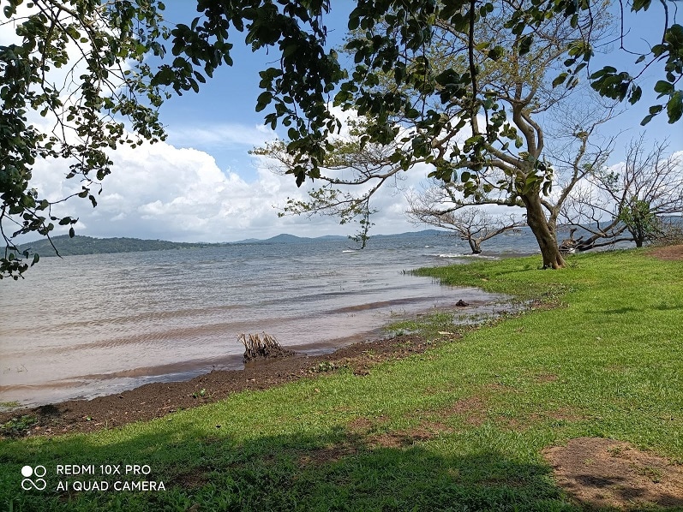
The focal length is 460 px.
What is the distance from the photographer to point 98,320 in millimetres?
19228

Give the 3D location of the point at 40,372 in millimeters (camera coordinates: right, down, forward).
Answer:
(-7546, 2936, 11609)

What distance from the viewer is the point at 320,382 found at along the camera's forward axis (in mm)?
8407

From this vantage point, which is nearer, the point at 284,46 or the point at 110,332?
the point at 284,46

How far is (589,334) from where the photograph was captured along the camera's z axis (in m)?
9.57

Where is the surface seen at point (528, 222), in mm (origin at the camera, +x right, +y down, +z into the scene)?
(8529, -1544, 21101)

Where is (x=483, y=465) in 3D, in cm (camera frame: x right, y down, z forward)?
(133, 196, 433)

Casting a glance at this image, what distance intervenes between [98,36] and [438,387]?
255 inches

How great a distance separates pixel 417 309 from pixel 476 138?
46.7ft

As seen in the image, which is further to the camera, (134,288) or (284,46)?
(134,288)

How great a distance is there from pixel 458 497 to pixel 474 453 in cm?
99

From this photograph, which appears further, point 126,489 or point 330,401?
point 330,401

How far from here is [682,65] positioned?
2.01 metres

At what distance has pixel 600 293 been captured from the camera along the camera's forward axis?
14.4 meters

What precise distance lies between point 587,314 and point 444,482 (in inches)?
364

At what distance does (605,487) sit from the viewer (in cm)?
385

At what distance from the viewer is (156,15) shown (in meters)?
5.14

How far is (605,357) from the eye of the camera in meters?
7.71

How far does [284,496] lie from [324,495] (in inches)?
13.2

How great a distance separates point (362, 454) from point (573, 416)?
8.50 ft

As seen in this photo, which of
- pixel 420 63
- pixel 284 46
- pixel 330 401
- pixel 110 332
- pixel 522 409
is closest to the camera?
pixel 284 46

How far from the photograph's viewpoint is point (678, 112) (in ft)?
6.18

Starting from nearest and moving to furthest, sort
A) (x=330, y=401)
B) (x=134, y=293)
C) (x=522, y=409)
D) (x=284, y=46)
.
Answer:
1. (x=284, y=46)
2. (x=522, y=409)
3. (x=330, y=401)
4. (x=134, y=293)
